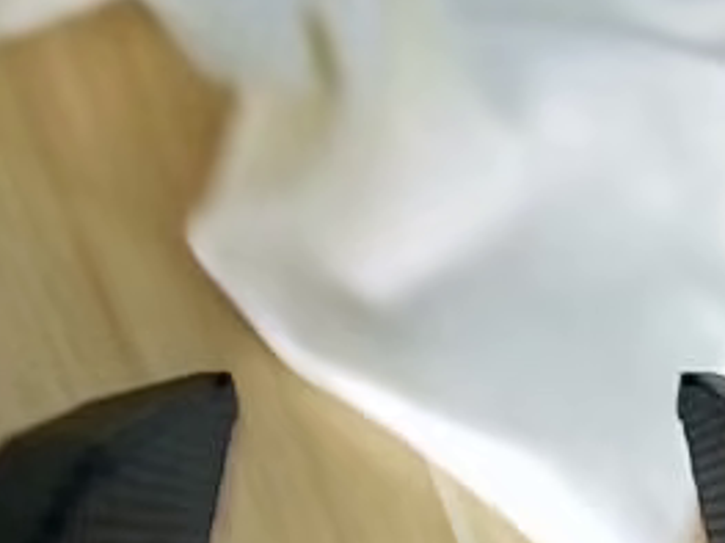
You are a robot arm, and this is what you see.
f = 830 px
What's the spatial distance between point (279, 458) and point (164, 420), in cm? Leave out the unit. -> 5
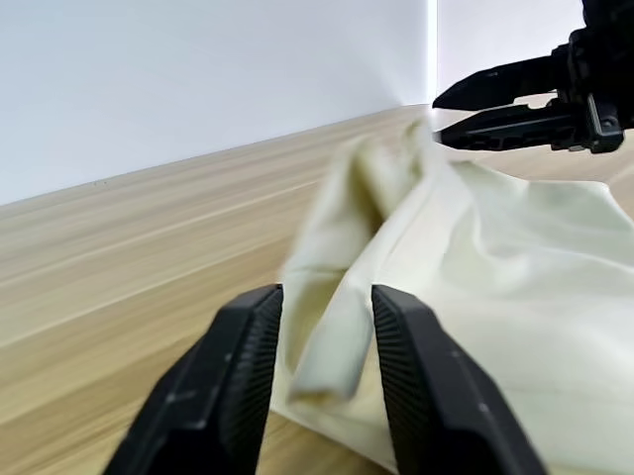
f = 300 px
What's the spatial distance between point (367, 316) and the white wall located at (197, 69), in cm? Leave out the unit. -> 56
